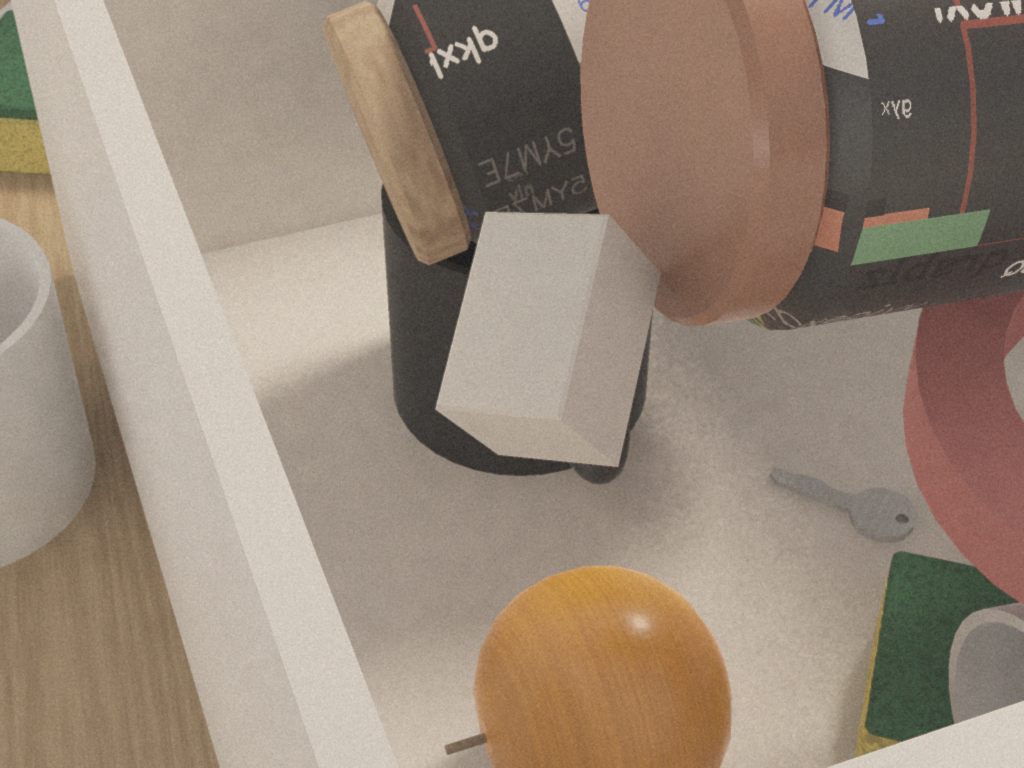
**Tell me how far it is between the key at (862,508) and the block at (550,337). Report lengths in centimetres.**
23.0

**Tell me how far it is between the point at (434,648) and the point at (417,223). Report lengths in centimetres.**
12.2

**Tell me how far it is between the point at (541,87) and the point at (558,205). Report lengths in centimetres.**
3.5

